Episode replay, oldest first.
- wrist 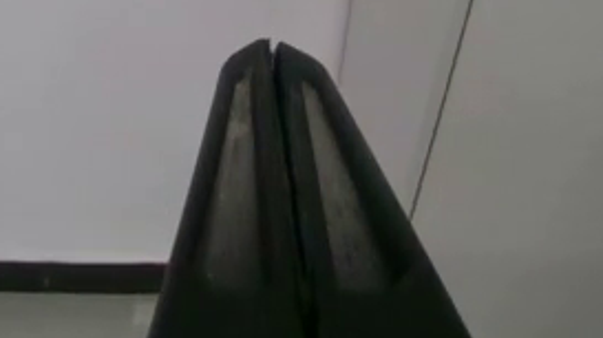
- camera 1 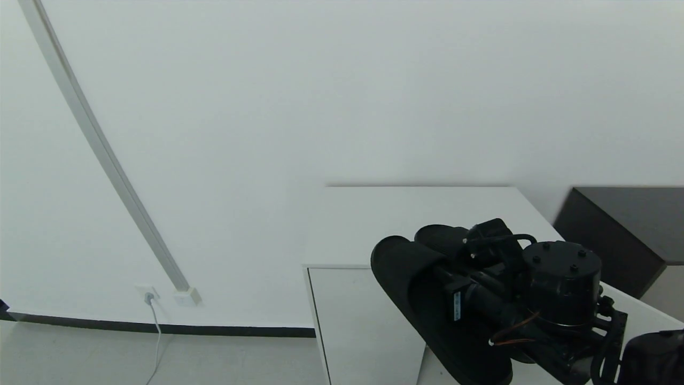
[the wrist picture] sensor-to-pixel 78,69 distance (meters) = 0.772
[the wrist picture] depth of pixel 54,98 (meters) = 0.800
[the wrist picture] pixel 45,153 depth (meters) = 0.862
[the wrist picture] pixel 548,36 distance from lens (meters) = 0.433
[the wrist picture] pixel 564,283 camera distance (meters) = 0.634
